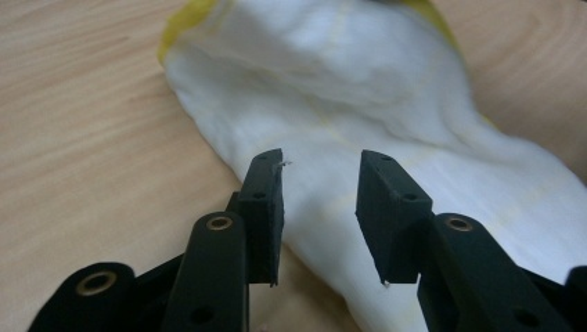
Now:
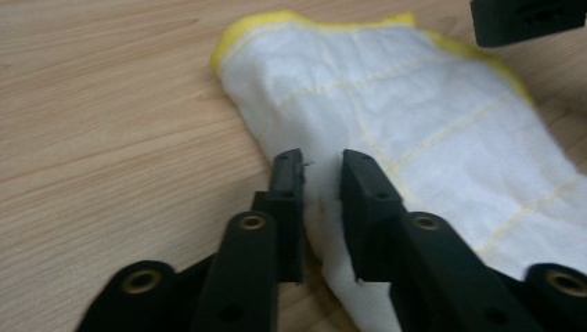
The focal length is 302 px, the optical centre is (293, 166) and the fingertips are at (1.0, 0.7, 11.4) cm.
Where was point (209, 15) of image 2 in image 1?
[139, 32]
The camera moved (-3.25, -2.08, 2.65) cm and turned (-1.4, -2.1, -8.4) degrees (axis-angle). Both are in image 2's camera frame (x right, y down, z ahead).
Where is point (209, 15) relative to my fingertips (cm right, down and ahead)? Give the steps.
Same point in image 1: (139, 32)
Lens distortion: small
With the camera's turn undone = (139, 32) rotated by (1.4, 2.1, 8.4) degrees = (172, 5)
Parallax in x = 172 - 209 = -37 px
Pixels from centre = 172 - 293 = -121 px
Depth = (focal length × move right - pixels from centre × move ahead) / parallax = (302 × (-3.25) - (-121) × 2.65) / (-37) = (-981.5 - (-320.65)) / (-37) = -660.85 / (-37) = 17.9 cm
Right of the camera = (x - centre x) × depth / focal length = (209 - 293) × 17.9 / 302 = -5.0 cm
Down from the camera = (y - centre y) × depth / focal length = (15 - 166) × 17.9 / 302 = -8.9 cm
Offset = (right, down, depth) - fingertips = (-5.0, -8.9, 17.9) - (1.0, 0.7, 11.4) = (-6.0, -9.6, 6.5) cm
Between the fingers? no
